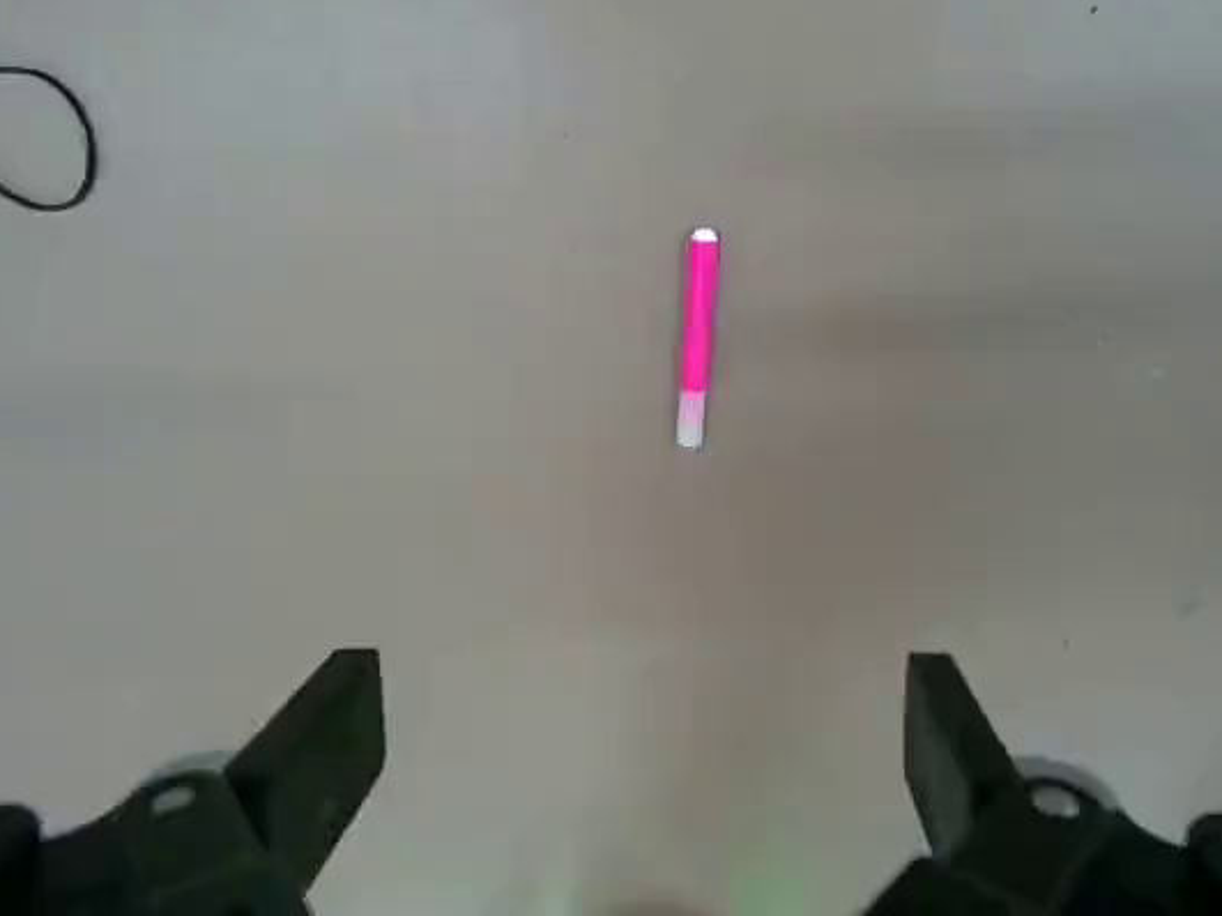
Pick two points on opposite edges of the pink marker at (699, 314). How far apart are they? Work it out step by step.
Actual span ≈ 13.4 cm
Endpoints: (692, 448), (704, 229)
Apparent span = sqrt((704 - 692)^2 + (448 - 229)^2) = 219 px
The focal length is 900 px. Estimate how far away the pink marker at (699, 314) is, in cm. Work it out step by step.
Depth = focal length * actual span / apparent span = 900 * 13.4 / 219 = 55.1 cm
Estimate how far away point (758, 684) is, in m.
0.618
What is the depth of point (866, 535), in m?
0.585
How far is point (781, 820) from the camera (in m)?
0.655
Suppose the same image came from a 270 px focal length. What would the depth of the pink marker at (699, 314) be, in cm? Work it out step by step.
Depth = focal length * actual span / apparent span = 270 * 13.4 / 219 = 16.5 cm
